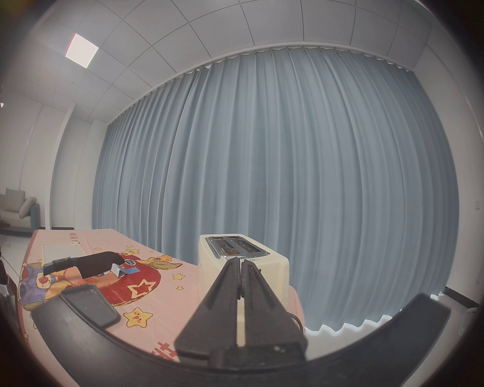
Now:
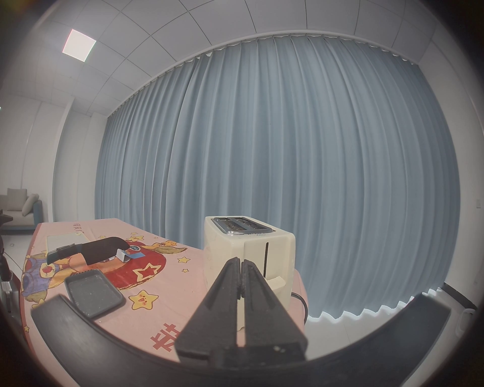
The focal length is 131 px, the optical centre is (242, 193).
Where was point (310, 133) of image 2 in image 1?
[307, 146]
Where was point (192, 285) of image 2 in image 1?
[186, 304]
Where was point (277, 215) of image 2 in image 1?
[274, 230]
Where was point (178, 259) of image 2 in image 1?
[172, 276]
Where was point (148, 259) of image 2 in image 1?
[142, 275]
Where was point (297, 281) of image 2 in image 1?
[293, 300]
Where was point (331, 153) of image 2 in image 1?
[328, 166]
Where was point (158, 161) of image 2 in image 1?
[156, 172]
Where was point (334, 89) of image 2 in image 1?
[331, 101]
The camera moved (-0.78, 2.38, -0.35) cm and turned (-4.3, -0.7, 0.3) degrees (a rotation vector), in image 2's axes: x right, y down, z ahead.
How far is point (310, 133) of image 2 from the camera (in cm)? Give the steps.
Match in image 1: (307, 146)
Lens distortion: too large to triangulate
Estimated depth ≈ 78.9 cm
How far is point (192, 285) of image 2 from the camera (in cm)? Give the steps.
Match in image 1: (186, 304)
Lens distortion: too large to triangulate
Estimated depth ≈ 25.5 cm
